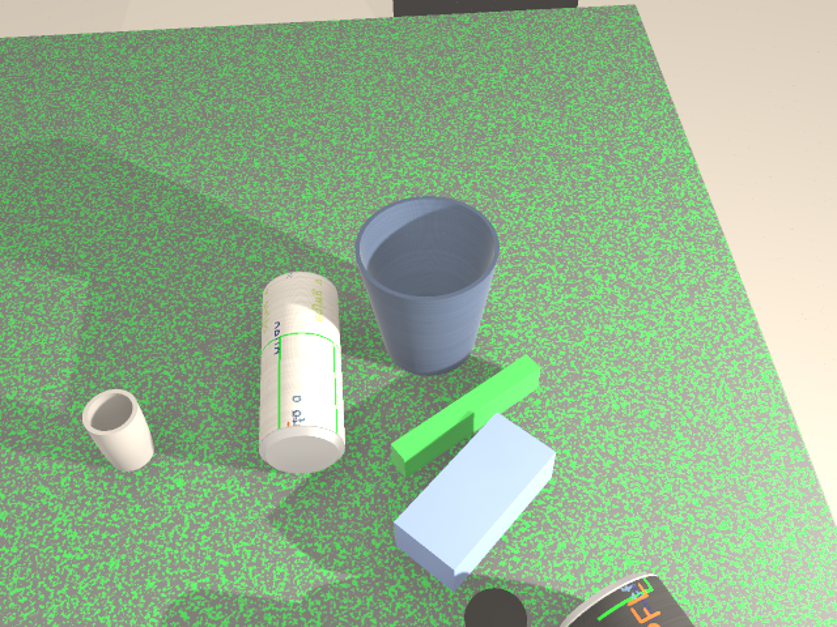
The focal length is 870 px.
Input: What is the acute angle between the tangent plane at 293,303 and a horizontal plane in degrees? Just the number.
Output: 3
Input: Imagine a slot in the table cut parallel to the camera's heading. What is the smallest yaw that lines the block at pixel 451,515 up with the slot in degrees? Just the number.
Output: 43
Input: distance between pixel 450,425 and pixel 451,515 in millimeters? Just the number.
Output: 66
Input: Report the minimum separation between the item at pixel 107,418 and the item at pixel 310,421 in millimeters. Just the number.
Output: 72
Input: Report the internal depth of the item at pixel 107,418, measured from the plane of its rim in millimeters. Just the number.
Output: 42
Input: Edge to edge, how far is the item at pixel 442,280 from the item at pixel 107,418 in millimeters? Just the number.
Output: 159
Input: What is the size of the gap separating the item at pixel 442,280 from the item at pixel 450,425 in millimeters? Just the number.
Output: 30
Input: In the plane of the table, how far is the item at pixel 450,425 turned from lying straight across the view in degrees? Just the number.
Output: 37
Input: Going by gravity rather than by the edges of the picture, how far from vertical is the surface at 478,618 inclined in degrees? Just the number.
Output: 90
